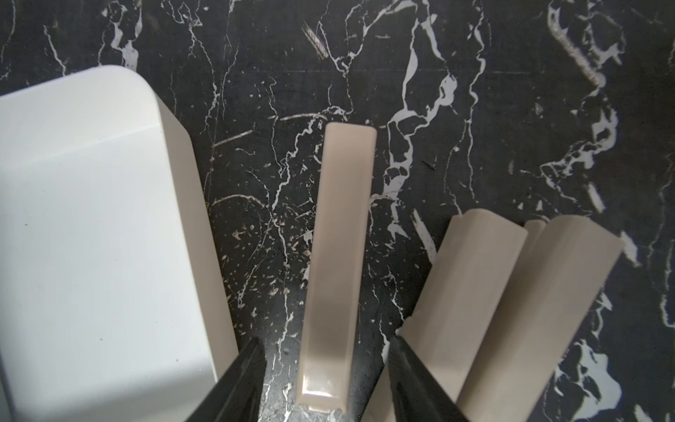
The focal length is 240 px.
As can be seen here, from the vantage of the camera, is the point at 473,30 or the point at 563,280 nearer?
the point at 563,280

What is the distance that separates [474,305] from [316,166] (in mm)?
114

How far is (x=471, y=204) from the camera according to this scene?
6.06 inches

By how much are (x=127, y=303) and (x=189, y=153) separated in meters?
0.098

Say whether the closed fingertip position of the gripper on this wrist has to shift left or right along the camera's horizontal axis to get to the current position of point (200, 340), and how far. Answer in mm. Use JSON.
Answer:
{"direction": "left", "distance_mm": 81}

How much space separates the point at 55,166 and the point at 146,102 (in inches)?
3.46

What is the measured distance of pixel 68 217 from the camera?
0.155 metres

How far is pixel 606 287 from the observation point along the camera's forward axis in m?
0.149

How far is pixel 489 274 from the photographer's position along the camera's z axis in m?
0.116

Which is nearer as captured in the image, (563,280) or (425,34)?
(563,280)

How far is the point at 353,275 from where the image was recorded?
0.119 m

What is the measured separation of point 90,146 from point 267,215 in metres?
0.127

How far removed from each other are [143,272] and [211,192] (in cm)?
6.3

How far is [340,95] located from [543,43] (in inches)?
5.74

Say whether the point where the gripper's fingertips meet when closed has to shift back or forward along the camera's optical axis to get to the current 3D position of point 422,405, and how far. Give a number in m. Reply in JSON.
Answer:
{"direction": "back", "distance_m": 0.028}

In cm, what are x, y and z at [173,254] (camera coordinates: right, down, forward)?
(-10.1, 2.5, 15.3)

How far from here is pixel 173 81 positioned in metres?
0.163

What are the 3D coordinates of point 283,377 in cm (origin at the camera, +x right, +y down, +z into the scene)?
(-2.8, 9.5, 14.6)

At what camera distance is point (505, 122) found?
15.8cm

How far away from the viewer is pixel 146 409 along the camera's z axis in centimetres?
14.5

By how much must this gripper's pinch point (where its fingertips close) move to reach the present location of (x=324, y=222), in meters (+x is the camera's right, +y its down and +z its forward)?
(-0.003, -0.046, 0.025)

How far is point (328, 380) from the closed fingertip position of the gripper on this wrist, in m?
0.034

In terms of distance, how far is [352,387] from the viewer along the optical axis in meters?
0.146

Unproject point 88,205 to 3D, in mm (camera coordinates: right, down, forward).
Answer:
(-159, -4, 156)
